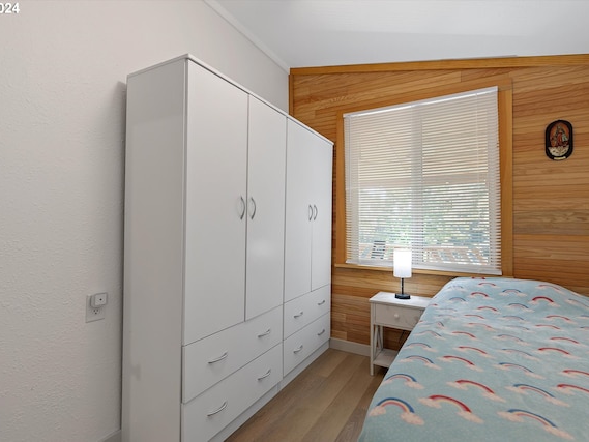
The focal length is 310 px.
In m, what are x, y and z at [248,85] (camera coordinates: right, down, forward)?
(-0.37, -1.12, 2.58)

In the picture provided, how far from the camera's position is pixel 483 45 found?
2203 millimetres

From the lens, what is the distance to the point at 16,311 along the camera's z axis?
131 centimetres

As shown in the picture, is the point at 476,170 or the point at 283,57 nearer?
the point at 476,170

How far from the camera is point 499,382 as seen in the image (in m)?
1.00

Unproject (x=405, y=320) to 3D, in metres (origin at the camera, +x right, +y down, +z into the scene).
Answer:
(0.85, 0.76, 2.34)

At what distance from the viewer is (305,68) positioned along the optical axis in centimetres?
306

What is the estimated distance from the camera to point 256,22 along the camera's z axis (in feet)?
7.75

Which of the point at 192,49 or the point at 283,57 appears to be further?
the point at 283,57

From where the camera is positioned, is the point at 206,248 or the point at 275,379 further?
the point at 275,379

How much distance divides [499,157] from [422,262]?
100 centimetres

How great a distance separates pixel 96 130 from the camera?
1585 millimetres

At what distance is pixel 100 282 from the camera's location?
160cm

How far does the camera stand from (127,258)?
1.64m

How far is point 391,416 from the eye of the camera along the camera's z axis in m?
0.85

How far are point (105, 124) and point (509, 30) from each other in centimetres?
254

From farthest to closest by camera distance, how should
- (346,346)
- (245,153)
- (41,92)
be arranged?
(346,346), (245,153), (41,92)

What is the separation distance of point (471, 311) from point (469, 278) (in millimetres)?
523

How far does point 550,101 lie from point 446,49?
832 mm

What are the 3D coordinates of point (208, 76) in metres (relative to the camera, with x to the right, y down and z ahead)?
(-0.42, -0.72, 1.55)

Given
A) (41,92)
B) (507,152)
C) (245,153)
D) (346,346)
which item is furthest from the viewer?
(346,346)

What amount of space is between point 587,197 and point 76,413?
10.7 ft

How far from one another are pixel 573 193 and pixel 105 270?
298 cm
